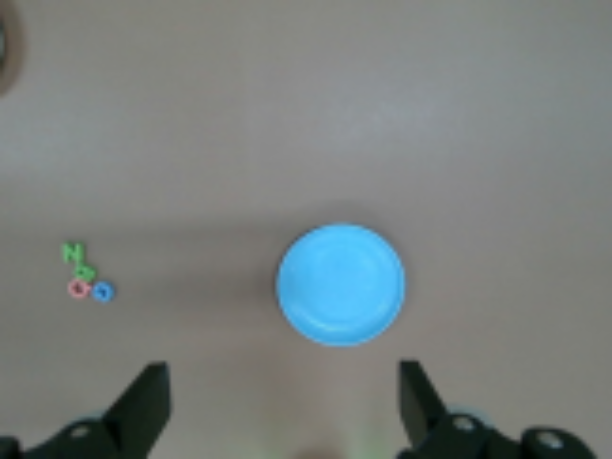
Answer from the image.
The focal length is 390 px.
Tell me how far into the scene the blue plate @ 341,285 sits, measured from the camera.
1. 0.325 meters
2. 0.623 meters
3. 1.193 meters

2

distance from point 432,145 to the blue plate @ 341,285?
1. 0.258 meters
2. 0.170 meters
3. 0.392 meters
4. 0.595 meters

1

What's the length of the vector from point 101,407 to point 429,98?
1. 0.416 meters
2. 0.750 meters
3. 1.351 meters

2

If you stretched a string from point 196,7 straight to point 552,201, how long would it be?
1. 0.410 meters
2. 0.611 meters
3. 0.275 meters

2

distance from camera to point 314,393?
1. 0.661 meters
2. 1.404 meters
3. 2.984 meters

1

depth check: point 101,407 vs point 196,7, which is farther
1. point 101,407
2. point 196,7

1

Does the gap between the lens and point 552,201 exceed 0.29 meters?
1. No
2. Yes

2

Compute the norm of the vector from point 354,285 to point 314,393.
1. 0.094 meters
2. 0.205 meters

2

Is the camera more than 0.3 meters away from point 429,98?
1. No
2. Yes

2

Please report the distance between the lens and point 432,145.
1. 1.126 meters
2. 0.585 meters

2

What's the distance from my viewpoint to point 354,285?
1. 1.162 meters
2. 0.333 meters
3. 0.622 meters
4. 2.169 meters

3

